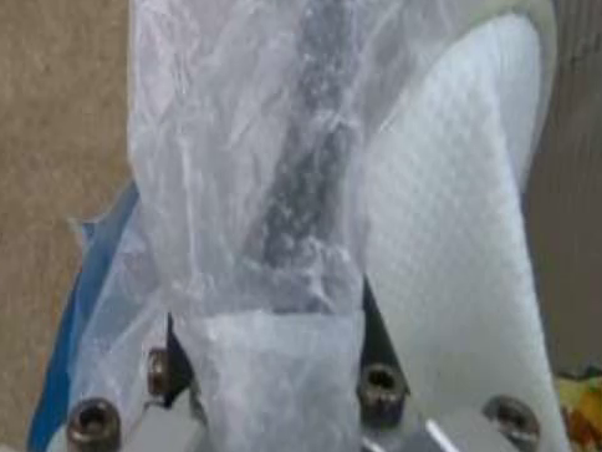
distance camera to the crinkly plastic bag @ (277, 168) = 10.0 cm
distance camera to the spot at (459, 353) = 16.4 cm
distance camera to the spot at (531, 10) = 17.5 cm
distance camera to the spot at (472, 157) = 15.7 cm
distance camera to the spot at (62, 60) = 48.1 cm
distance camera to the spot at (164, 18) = 10.9 cm
